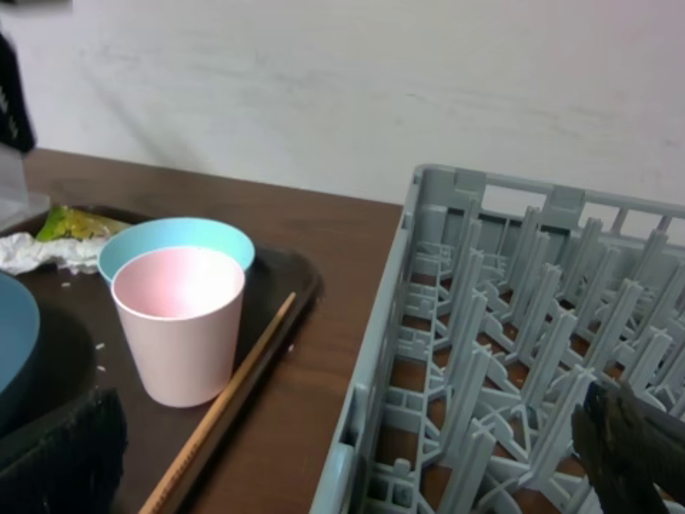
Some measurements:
Work out how far the spot at (251,430) is from the camera's viewpoint. [cm] Round it.
29 centimeters.
From this vantage point, how far off is the spot at (132,197) in cm? Round it.
56 centimeters.
Who is nearer to the camera, the spot at (243,120) or the spot at (271,367)?
The spot at (271,367).
What's the depth of the spot at (612,140) in this frame in cm? Round it.
54 centimeters.
Tell which is farther away: the spot at (223,349) or the spot at (357,389).
The spot at (223,349).
distance the spot at (132,197) and the spot at (243,120)
[cm] Round it.
17 centimeters.
